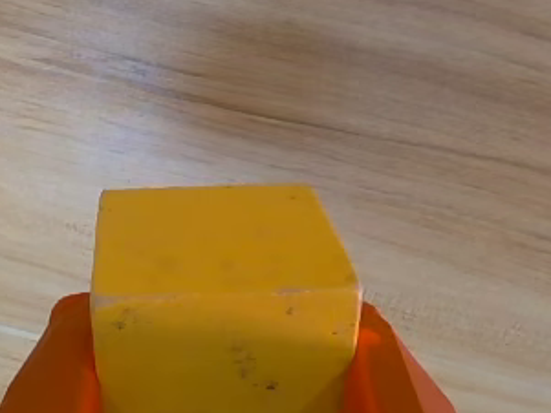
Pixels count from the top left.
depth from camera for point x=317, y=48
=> It's roughly 21.5 centimetres from the lens.
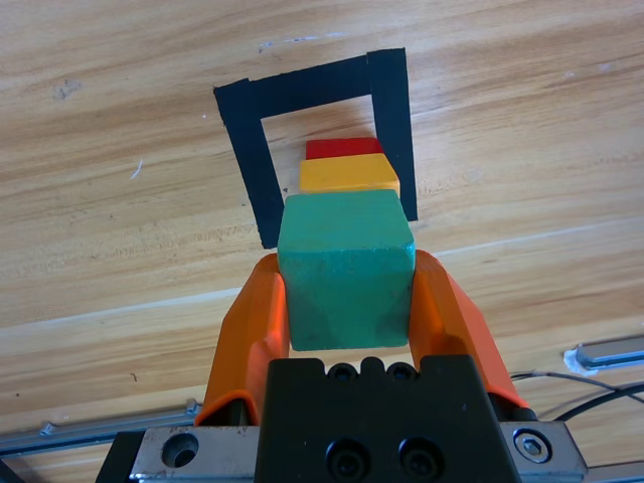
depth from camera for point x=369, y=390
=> It's roughly 7.6 centimetres from the lens.
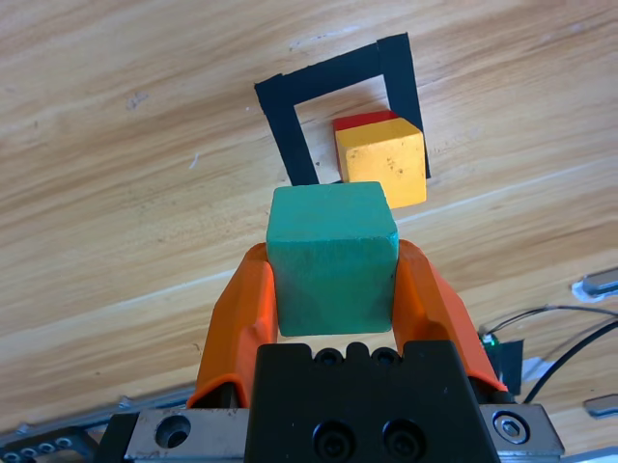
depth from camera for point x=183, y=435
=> It's roughly 8.0 centimetres from the lens.
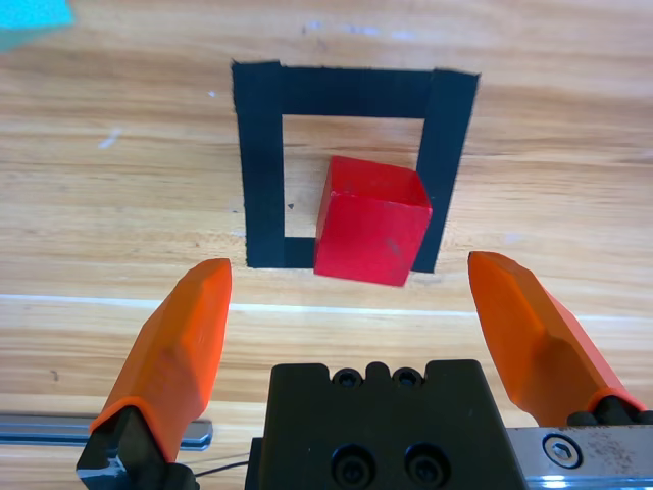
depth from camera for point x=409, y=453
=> It's roughly 6.6 centimetres from the lens.
